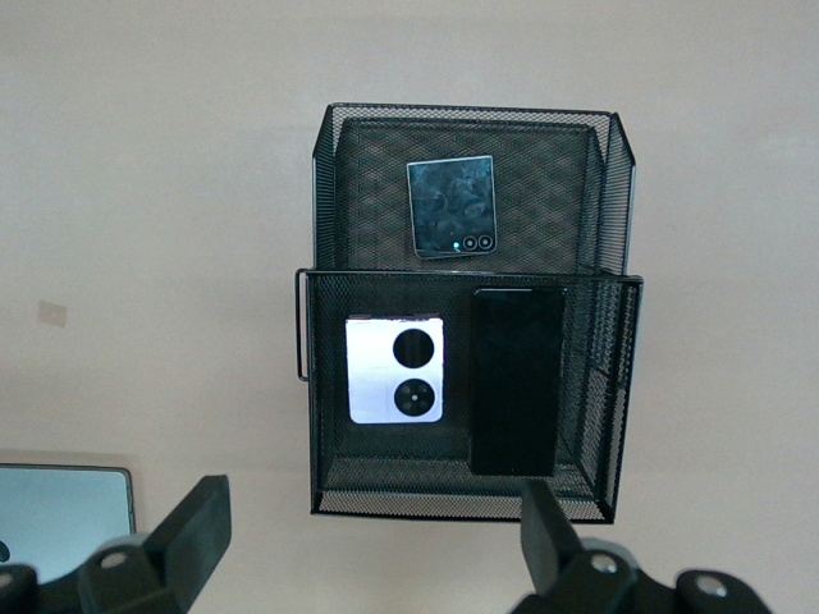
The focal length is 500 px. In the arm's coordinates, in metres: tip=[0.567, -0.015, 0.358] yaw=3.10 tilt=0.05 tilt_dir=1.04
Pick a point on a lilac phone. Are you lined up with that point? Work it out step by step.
Lilac phone: at (396, 370)
Going straight down, the gripper lands at: (402, 342)
Offset right in the picture ≈ -0.005 m
Offset up in the picture ≈ -0.022 m
Picture right, in the arm's axes = (cos(yaw), sin(yaw)) = (cos(3.10), sin(3.10)) = (-0.999, 0.042)
Picture up, in the arm's axes = (-sin(yaw), cos(yaw)) = (-0.042, -0.999)
Move = offset right × picture right + offset up × picture up = -0.005 × (-0.999, 0.042) + (-0.022) × (-0.042, -0.999) = (0.006, 0.022) m
Target = tip + move = (0.567, -0.015) + (0.006, 0.022) = (0.573, 0.007) m
Distance to move = √(0.006² + 0.022²) = 0.023 m
Lined up (within 0.02 m)? 0.023 ≥ 0.02, so no
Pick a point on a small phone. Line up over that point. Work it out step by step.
Small phone: at (451, 207)
Going straight down, the gripper lands at: (402, 342)
Offset right in the picture ≈ 0.041 m
Offset up in the picture ≈ 0.104 m
Picture right, in the arm's axes = (cos(yaw), sin(yaw)) = (cos(3.10), sin(3.10)) = (-0.999, 0.042)
Picture up, in the arm's axes = (-sin(yaw), cos(yaw)) = (-0.042, -0.999)
Move = offset right × picture right + offset up × picture up = 0.041 × (-0.999, 0.042) + 0.104 × (-0.042, -0.999) = (-0.045, -0.102) m
Target = tip + move = (0.567, -0.015) + (-0.045, -0.102) = (0.522, -0.117) m
Distance to move = √((-0.045)² + (-0.102)²) = 0.111 m
Lined up before moving (within 0.02 m)? 0.111 ≥ 0.02, so no
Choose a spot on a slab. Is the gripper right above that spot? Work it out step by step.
Slab: at (517, 380)
Going straight down, the gripper lands at: (402, 342)
Offset right in the picture ≈ 0.093 m
Offset up in the picture ≈ -0.035 m
Picture right, in the arm's axes = (cos(yaw), sin(yaw)) = (cos(3.10), sin(3.10)) = (-0.999, 0.042)
Picture up, in the arm's axes = (-sin(yaw), cos(yaw)) = (-0.042, -0.999)
Move = offset right × picture right + offset up × picture up = 0.093 × (-0.999, 0.042) + (-0.035) × (-0.042, -0.999) = (-0.091, 0.039) m
Target = tip + move = (0.567, -0.015) + (-0.091, 0.039) = (0.476, 0.024) m
Distance to move = √((-0.091)² + 0.039²) = 0.099 m
Lined up (within 0.02 m)? 0.099 ≥ 0.02, so no
